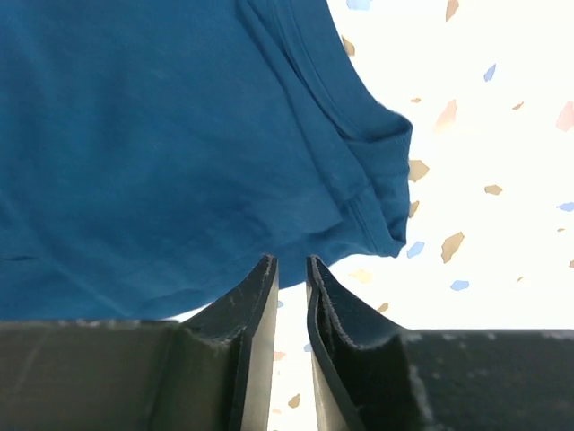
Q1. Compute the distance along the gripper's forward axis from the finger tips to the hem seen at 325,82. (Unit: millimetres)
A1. 90 mm

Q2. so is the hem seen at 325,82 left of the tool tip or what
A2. nope

